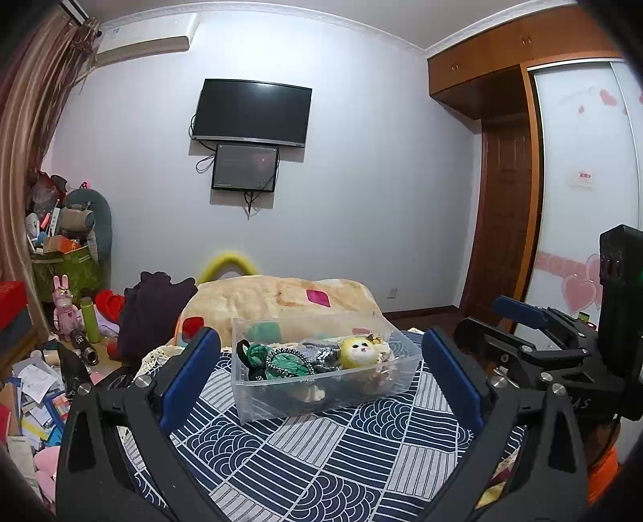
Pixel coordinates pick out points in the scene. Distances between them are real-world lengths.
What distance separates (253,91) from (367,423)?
1.697 metres

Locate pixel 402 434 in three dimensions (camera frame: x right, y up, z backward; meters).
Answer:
(0.100, -0.218, -0.241)

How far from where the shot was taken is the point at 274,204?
1.567 metres

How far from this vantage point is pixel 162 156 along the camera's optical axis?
125.0 cm

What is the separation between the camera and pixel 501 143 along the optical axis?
1.653m

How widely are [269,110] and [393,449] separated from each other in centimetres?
166.6

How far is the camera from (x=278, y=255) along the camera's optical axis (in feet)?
5.444

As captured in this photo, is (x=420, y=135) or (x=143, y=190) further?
(x=420, y=135)

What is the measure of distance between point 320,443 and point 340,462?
0.037 meters

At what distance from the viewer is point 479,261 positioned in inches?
79.79

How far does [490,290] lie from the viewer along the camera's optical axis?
1.859 meters

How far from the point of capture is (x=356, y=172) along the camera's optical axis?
168.0 centimetres

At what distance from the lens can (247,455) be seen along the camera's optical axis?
8.02 inches

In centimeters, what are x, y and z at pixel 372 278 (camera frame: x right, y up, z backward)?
(40.2, -15.2, -193.4)

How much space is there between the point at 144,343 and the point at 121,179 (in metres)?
1.293

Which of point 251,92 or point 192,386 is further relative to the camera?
point 251,92

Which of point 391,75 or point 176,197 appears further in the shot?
point 391,75

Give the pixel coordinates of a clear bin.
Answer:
(322,398)
